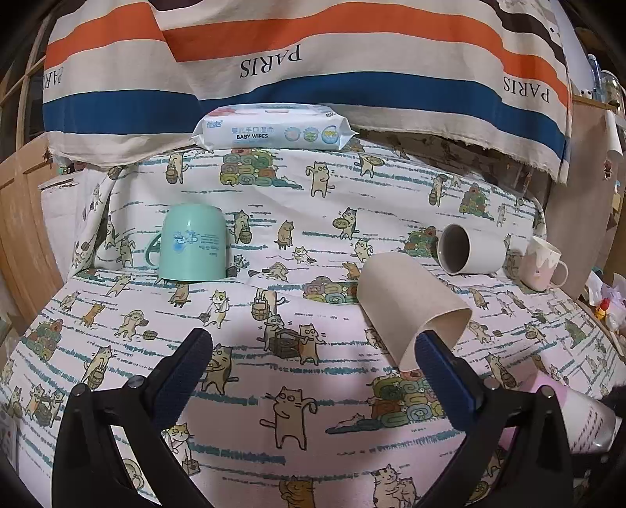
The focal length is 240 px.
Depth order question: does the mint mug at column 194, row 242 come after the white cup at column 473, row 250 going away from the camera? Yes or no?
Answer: no
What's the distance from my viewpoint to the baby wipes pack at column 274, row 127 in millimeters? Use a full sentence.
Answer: The baby wipes pack at column 274, row 127 is at a depth of 266 millimetres.
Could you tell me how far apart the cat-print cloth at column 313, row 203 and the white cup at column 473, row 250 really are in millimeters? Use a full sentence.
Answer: The distance of the cat-print cloth at column 313, row 203 from the white cup at column 473, row 250 is about 249 millimetres.
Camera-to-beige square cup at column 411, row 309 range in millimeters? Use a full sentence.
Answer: Looking through the camera, the beige square cup at column 411, row 309 is about 170 millimetres away.
